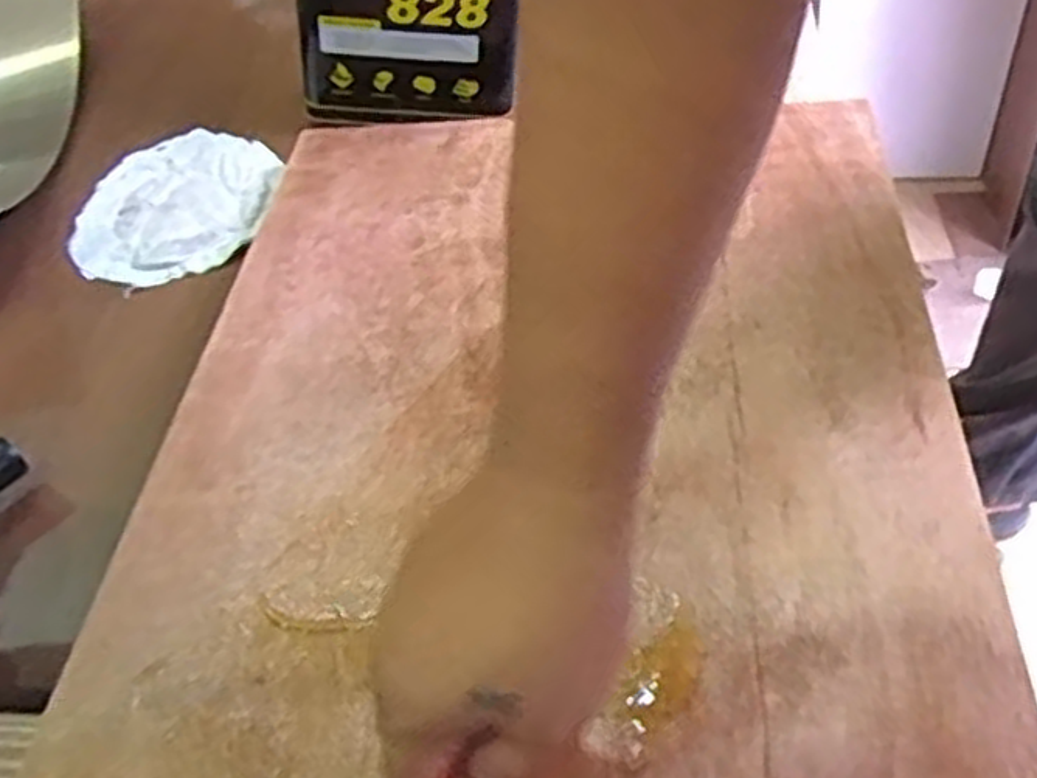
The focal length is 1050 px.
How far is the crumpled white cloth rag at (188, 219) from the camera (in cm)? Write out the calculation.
Endpoints: (67, 243), (284, 170)
Actual span ≈ 17.3 cm
Span in the image = √((284 − 67)² + (243 − 170)²) = 229 px
Depth = focal length × actual span ÷ span in the image = 1050 × 17.3 ÷ 229 = 79.3 cm
